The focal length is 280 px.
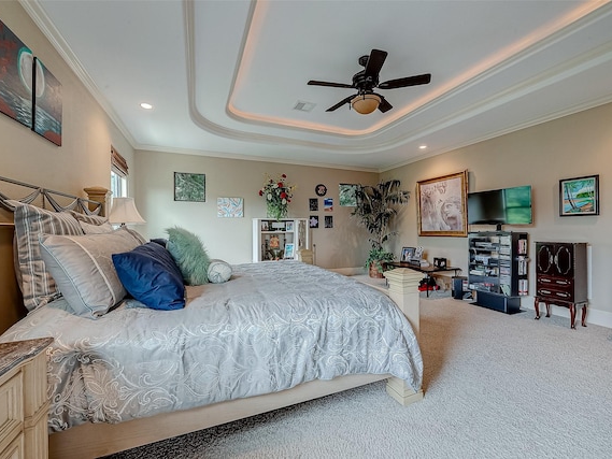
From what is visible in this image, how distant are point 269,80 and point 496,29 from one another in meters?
2.11

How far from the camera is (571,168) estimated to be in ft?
10.8

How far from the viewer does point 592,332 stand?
2834 mm

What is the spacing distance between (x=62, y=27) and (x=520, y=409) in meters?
3.90

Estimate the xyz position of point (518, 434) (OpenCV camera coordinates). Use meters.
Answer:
(1.16, 1.11, 1.48)

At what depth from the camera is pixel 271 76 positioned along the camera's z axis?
2.98 metres

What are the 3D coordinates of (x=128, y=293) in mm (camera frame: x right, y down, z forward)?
(-1023, 375, 1645)

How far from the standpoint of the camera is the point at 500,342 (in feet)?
8.67

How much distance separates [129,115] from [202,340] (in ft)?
11.0

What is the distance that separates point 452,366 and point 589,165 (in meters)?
2.95

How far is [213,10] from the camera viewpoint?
195 centimetres

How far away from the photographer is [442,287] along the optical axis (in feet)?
16.4

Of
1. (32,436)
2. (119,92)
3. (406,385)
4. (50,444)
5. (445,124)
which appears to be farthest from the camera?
(445,124)

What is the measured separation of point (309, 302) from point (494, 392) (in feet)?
4.74

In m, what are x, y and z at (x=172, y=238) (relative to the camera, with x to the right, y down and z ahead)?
(-1.00, 0.07, 2.14)

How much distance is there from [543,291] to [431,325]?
1.48m

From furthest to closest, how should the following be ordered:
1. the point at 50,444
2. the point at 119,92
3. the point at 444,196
the point at 444,196 → the point at 119,92 → the point at 50,444

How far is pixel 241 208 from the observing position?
209 inches

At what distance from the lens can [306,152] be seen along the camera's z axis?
16.9 ft

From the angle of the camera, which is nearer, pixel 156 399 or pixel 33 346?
pixel 33 346

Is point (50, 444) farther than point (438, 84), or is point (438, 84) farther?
point (438, 84)

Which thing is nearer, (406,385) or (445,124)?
(406,385)

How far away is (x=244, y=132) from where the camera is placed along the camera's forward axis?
4.37 meters
